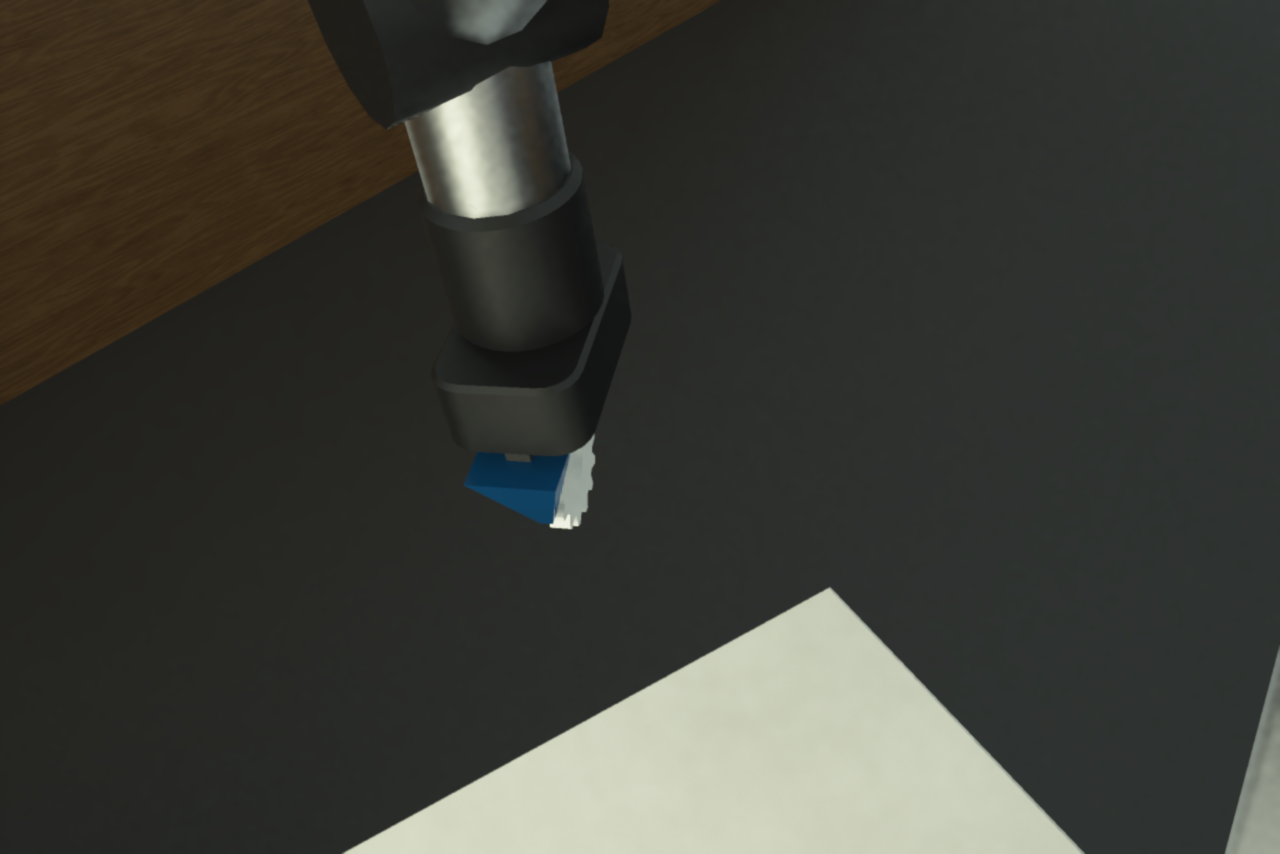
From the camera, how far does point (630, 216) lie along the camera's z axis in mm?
2616

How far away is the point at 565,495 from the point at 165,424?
6.774ft

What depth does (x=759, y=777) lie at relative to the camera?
490 mm

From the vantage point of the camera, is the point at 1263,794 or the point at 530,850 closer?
the point at 1263,794

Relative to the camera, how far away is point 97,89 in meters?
2.400

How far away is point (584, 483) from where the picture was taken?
497mm

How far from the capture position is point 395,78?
31.1cm

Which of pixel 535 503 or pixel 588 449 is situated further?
pixel 588 449

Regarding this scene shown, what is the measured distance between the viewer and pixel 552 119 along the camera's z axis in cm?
36.1

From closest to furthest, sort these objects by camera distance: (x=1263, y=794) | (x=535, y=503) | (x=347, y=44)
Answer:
1. (x=1263, y=794)
2. (x=347, y=44)
3. (x=535, y=503)

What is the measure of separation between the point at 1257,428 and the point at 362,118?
222.4 centimetres

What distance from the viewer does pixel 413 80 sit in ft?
1.031

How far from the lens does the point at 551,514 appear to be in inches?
17.48

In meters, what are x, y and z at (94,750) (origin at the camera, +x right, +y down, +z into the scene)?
(-0.820, 0.486, 1.637)

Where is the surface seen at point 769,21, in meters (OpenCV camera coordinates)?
(0.409, -1.280, 3.437)

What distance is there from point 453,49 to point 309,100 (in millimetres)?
2664

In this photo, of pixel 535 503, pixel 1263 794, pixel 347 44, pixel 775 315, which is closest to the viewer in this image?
pixel 1263 794

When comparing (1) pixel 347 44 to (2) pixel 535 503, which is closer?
(1) pixel 347 44

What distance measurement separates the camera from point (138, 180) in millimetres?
2529

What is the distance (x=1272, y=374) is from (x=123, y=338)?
2432mm

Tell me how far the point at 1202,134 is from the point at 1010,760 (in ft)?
5.572

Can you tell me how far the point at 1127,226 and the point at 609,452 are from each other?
3.790 feet

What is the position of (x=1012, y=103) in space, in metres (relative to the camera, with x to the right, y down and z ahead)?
(0.923, -0.802, 2.697)
